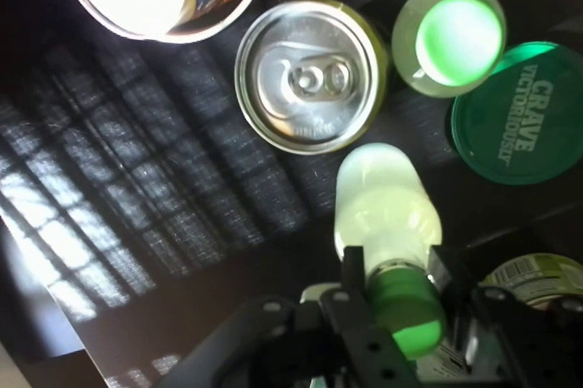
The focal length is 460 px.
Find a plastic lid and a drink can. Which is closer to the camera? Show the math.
Plastic lid: pixel (460, 31), depth ≈ 13.2 cm
Drink can: pixel (313, 59), depth ≈ 16.3 cm
Comparison: 13.2 < 16.3
Closer: plastic lid
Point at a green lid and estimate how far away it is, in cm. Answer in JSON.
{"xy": [528, 117], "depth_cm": 28.9}
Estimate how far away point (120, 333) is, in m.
0.43
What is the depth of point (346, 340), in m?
0.10
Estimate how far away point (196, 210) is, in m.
0.37
